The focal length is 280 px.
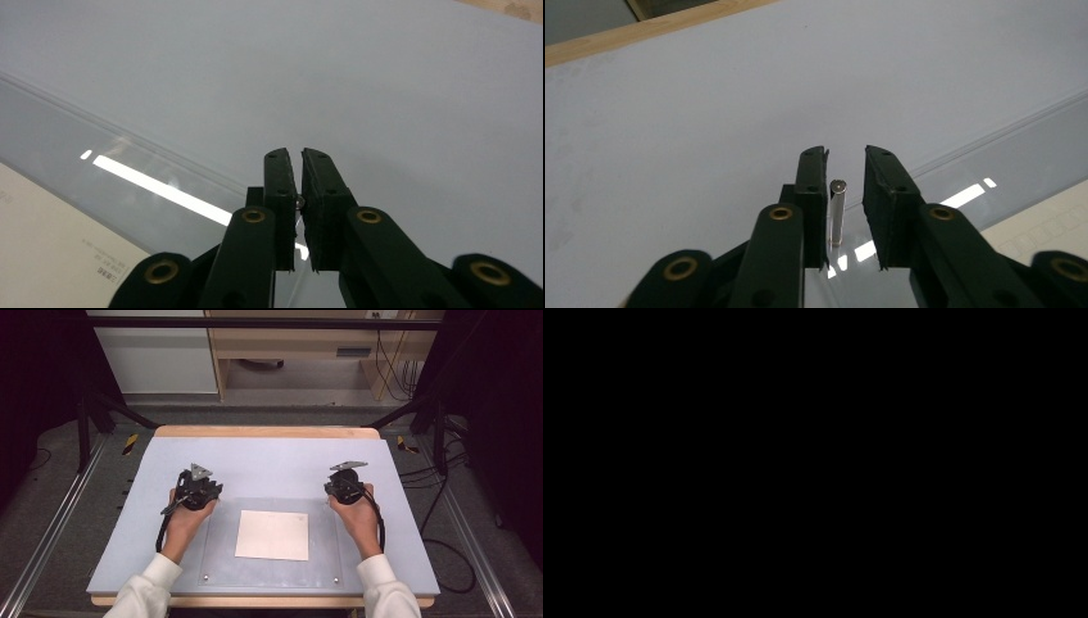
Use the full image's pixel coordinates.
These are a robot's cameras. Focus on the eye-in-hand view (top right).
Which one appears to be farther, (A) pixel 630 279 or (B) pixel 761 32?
(B) pixel 761 32

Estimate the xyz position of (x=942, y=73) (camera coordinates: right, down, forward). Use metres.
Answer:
(0.105, -0.066, 0.228)

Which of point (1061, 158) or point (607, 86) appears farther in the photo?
point (607, 86)

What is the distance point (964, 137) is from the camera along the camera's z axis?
0.630 feet

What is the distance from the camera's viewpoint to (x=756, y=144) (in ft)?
0.649

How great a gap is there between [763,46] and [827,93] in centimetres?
8.6

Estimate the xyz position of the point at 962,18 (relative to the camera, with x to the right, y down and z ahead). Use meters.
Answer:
(0.145, -0.132, 0.270)

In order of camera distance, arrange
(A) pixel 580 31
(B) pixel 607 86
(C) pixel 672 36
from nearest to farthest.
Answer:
(B) pixel 607 86 → (C) pixel 672 36 → (A) pixel 580 31

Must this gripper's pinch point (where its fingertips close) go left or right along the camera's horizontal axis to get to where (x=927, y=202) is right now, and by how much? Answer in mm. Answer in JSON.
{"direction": "right", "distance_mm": 57}

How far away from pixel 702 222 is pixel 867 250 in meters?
0.098

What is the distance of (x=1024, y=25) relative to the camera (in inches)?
10.25

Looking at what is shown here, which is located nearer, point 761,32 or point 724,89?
point 724,89

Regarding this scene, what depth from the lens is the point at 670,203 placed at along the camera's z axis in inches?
6.90

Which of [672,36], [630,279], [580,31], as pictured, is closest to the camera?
[630,279]

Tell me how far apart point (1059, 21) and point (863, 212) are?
274mm

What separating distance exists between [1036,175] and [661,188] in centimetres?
24.1

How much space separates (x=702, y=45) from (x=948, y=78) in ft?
0.735

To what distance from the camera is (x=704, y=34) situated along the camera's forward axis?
275 millimetres

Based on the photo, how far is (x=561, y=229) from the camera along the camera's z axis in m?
0.169

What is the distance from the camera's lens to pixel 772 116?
0.211 metres

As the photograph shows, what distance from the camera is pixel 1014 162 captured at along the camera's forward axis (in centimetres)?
18.0

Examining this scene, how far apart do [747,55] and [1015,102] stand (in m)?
0.223

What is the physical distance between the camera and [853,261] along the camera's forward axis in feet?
0.493

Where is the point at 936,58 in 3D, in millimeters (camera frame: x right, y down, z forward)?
(105, -82, 239)

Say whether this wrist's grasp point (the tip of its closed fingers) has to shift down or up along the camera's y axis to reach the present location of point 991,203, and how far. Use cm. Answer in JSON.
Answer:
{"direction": "down", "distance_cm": 2.3}

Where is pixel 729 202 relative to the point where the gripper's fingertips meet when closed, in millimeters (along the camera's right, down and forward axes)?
(-64, 24, 61)

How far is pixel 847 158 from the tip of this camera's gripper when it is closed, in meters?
0.076
